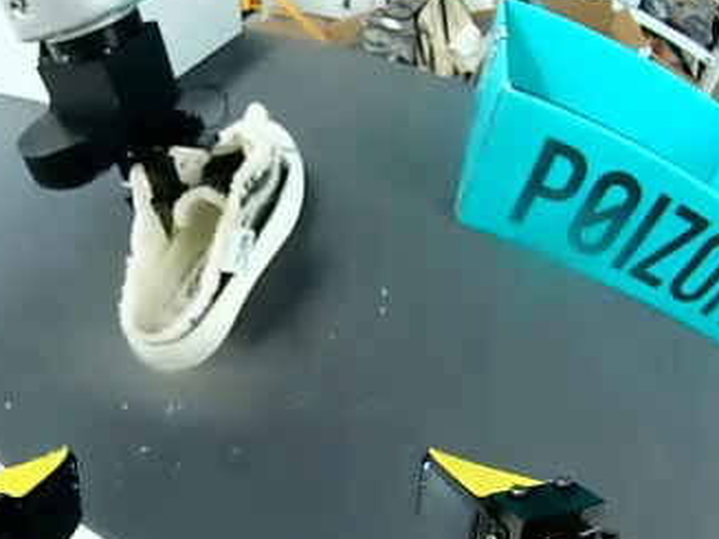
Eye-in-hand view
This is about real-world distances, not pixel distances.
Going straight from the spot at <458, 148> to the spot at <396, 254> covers nineteen centimetres.
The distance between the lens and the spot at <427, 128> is fifty-five centimetres.
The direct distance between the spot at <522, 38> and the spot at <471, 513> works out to sixty-two centimetres.
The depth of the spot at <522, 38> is fifty-five centimetres.
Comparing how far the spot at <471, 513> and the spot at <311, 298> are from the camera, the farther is the spot at <311, 298>.
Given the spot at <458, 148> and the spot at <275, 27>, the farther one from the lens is the spot at <275, 27>.
